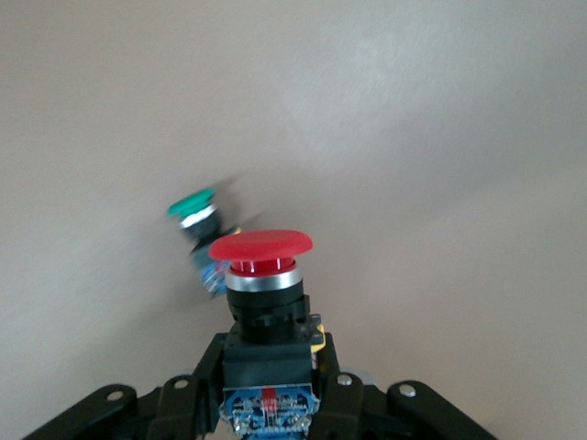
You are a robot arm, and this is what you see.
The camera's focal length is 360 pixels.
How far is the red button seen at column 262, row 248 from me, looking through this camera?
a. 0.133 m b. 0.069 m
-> a.
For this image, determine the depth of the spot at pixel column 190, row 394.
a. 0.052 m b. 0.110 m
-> b.
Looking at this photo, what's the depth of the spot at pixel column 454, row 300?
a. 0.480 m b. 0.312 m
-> b.
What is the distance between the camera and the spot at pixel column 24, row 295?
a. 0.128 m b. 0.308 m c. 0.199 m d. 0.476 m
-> b.
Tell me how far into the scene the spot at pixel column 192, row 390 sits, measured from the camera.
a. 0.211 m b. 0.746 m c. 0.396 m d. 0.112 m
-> d.
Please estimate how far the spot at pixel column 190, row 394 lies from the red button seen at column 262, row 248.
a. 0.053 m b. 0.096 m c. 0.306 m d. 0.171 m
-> a.
